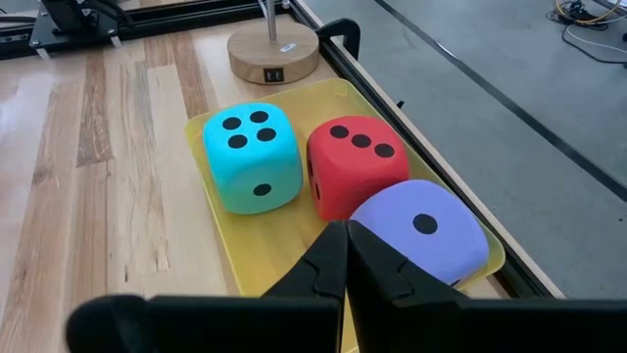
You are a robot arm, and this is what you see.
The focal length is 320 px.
> Which side edge of the frame is the purple die at x=421, y=220 farthest from: right or left?
A) right
B) left
B
> Gripper shoves the purple die at x=421, y=220 sideways, camera view: which way does it go, left or right?
A) right
B) left
A
> Which side of the cyan die at x=249, y=138, left or right in the camera view, faces away from the red die at x=358, y=165?
A) right
B) left
B
> After mirroring the image horizontally, which of the two has the smaller x coordinate, the cyan die at x=249, y=138 or the red die at x=358, y=165?
A) the red die
B) the cyan die
A
